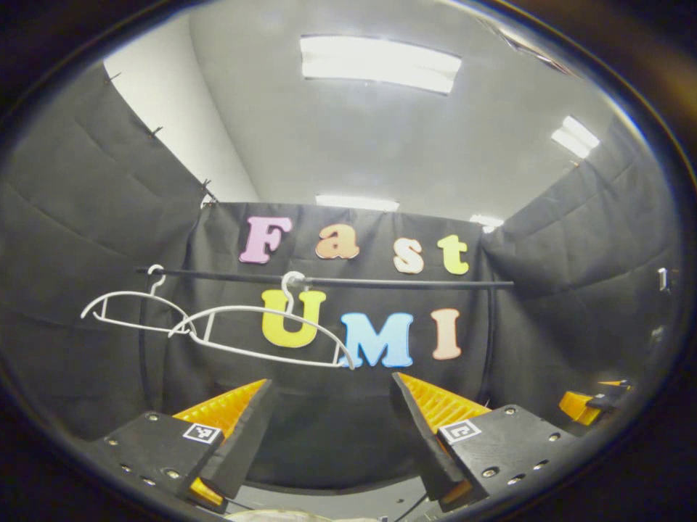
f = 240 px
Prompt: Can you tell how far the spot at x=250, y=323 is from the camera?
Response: About 1.05 meters

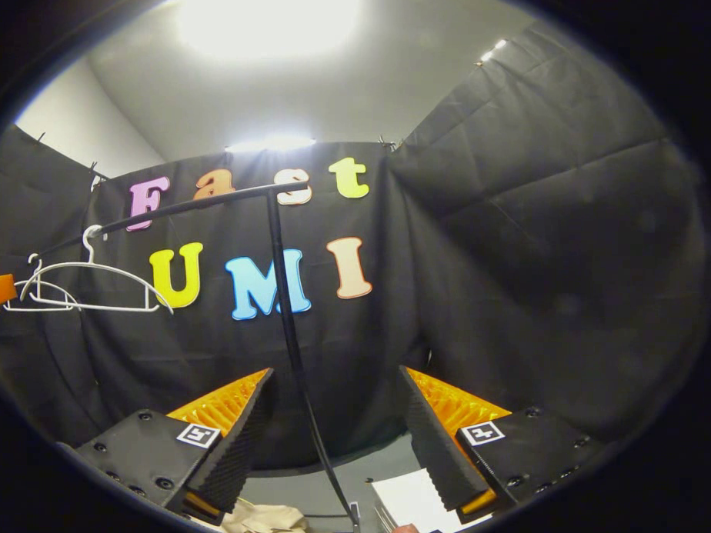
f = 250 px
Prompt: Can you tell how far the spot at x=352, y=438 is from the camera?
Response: About 1.13 meters

